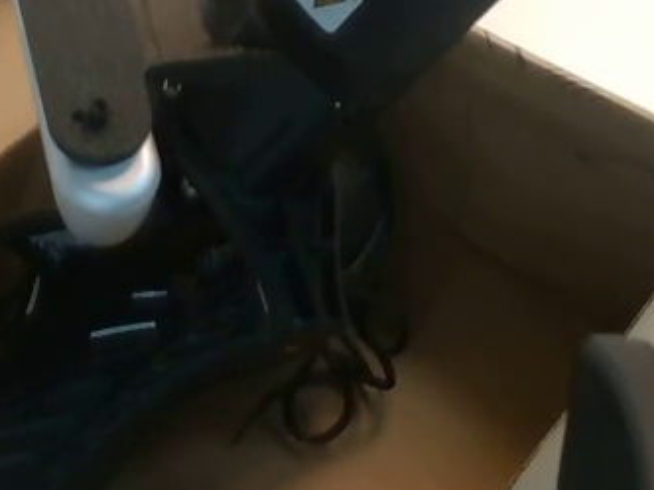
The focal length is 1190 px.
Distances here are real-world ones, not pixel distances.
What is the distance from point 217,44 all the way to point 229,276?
12.0cm

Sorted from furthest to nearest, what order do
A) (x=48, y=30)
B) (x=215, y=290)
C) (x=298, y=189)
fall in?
(x=215, y=290) → (x=298, y=189) → (x=48, y=30)

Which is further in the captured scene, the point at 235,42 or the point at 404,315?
the point at 404,315

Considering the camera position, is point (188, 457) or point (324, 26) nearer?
point (324, 26)

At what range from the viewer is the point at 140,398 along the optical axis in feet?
1.315

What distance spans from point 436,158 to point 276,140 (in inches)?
8.75

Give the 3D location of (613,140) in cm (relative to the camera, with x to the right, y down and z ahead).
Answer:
(10.4, -3.9, 45.2)

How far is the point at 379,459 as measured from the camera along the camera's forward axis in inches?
19.28

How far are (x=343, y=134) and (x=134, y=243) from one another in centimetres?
9.8

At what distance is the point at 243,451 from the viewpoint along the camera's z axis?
1.613ft

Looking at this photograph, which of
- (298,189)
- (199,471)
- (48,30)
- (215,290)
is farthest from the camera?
(199,471)

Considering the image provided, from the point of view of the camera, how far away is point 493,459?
0.489 metres

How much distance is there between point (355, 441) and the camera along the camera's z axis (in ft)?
1.623

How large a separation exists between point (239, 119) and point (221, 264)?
9.5 cm

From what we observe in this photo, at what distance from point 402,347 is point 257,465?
0.081 metres

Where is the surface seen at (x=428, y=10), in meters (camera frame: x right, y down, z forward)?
(0.024, -0.055, 0.284)

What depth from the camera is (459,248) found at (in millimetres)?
551

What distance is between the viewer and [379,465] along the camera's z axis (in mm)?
488

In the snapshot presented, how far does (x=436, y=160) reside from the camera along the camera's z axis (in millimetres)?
530

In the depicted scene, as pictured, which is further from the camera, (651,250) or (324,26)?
(651,250)

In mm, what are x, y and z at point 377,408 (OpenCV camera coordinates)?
(20, 68, 504)

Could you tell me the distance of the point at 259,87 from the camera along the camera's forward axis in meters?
0.308

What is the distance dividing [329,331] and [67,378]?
104 mm
